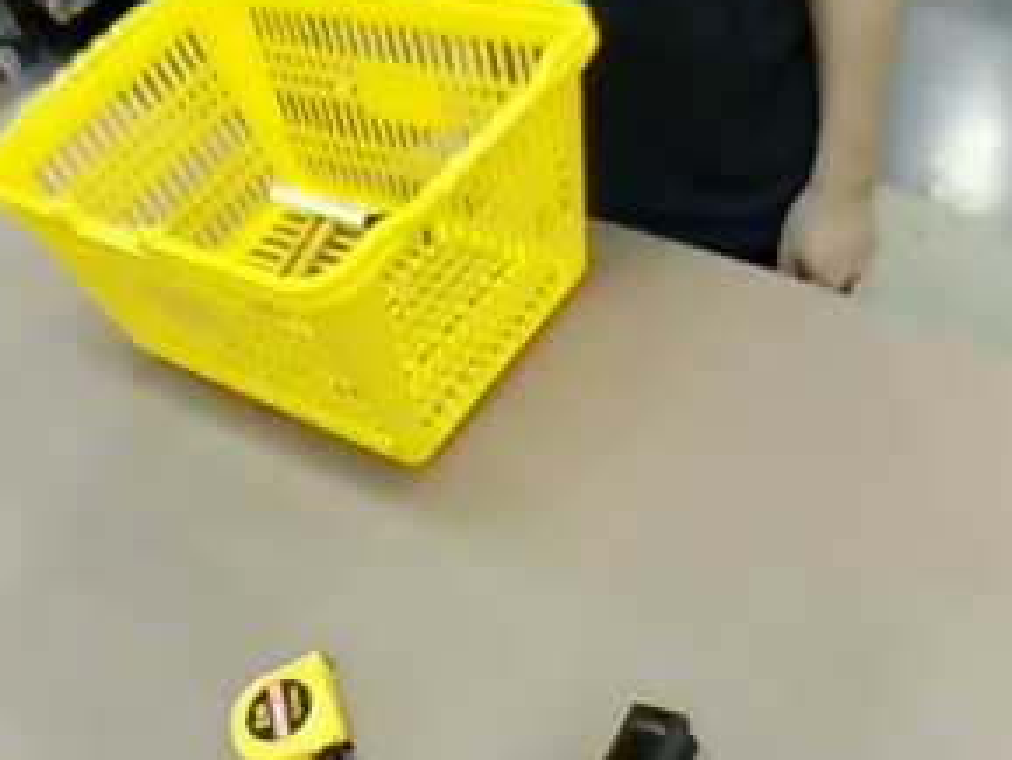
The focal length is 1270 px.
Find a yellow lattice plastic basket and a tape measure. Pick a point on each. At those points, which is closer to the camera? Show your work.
Yellow lattice plastic basket: at (306, 176), depth ≈ 94.7 cm
Tape measure: at (292, 730), depth ≈ 65.9 cm
Comparison: 65.9 < 94.7
Answer: tape measure
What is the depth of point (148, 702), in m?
0.730
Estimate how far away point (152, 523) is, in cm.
81.2
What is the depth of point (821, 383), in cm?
70.3
